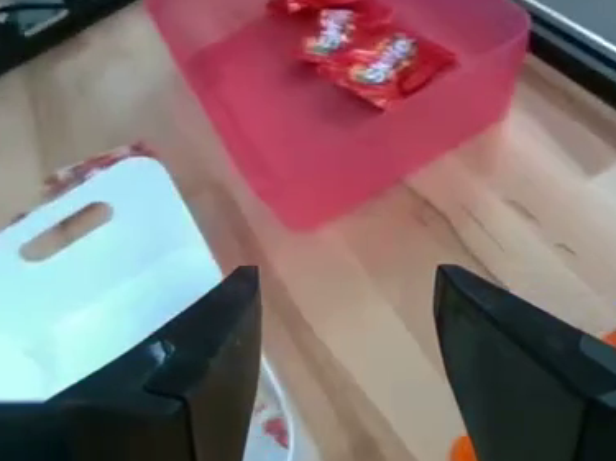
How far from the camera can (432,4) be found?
38.4 cm

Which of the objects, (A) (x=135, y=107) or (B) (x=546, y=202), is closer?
(B) (x=546, y=202)

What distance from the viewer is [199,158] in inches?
15.66

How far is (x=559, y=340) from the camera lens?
0.239 feet

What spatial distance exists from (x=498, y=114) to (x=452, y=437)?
195 millimetres

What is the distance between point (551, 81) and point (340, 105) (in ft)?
0.47

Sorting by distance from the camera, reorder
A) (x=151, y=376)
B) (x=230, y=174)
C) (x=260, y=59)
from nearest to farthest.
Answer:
1. (x=151, y=376)
2. (x=230, y=174)
3. (x=260, y=59)

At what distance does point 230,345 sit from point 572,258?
0.824 ft

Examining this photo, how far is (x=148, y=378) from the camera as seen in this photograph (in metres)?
0.06

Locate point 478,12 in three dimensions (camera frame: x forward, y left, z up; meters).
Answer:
(0.332, -0.109, 0.139)

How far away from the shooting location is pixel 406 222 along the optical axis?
319 mm

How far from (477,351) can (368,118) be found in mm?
302

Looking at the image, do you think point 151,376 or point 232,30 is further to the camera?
point 232,30

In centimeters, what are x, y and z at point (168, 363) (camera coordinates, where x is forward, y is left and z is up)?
(6.7, 1.7, -1.6)

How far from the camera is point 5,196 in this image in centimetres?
43.7

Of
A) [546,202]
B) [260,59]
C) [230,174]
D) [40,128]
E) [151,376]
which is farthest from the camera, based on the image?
[40,128]

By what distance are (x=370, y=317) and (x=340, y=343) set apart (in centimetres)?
2.1

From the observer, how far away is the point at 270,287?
0.32m

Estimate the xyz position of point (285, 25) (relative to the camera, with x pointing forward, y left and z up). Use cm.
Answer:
(46.0, 2.0, 18.0)

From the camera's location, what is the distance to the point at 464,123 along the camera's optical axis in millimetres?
323

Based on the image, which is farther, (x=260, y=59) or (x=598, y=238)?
(x=260, y=59)

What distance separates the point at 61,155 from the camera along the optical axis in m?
0.45

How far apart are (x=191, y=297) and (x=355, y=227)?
0.11 meters
